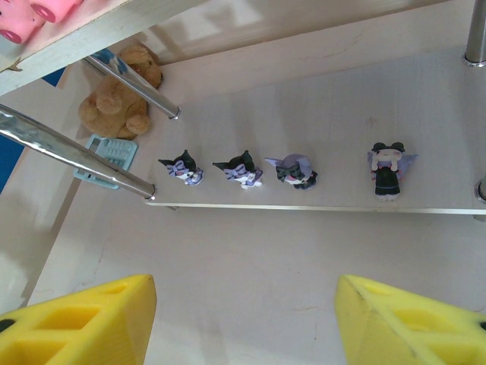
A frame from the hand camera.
In normalised coordinates running from -1 at the right edge to +1 at the left edge, is the pink pig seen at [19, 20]'s horizontal coordinate positive or negative?
positive
When listing objects in order starting from the image's right edge, does the pink pig come after or before the gripper?
after
